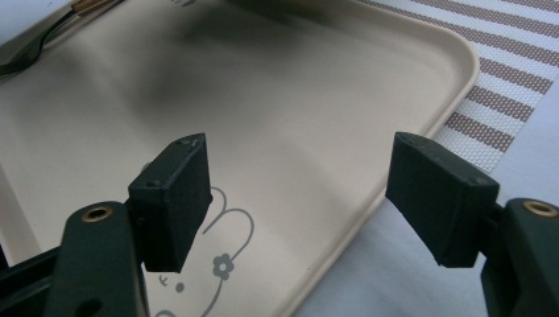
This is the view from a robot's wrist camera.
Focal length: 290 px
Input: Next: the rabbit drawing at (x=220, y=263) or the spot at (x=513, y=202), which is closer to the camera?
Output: The spot at (x=513, y=202)
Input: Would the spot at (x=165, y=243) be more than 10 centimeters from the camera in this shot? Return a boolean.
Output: False
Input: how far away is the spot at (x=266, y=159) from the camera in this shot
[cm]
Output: 16.7 centimeters
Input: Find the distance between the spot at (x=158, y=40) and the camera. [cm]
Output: 25.5 centimeters
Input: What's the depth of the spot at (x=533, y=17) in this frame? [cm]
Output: 17.9 centimeters
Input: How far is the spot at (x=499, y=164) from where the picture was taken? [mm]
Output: 138 millimeters
